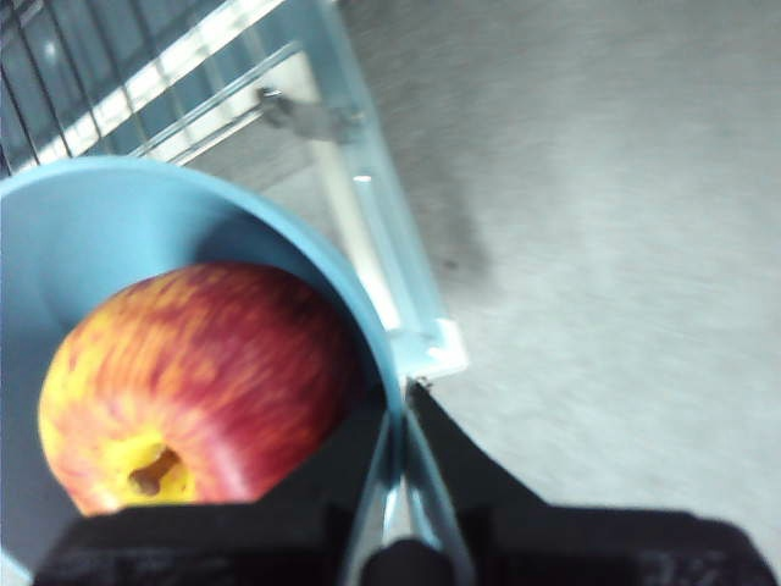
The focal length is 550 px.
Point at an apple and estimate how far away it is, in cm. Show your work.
Pixel: (195, 385)
Edge pixels: (39, 399), (353, 372)
Span in pixels = sqrt((353 - 39)^2 + (399 - 372)^2) = 315 px
Actual span ≈ 6.9 cm
Distance = focal length * actual span / span in pixels = 550 * 6.9 / 315 = 12.0 cm
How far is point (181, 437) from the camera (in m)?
0.110
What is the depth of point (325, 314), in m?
0.134
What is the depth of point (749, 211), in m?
0.207
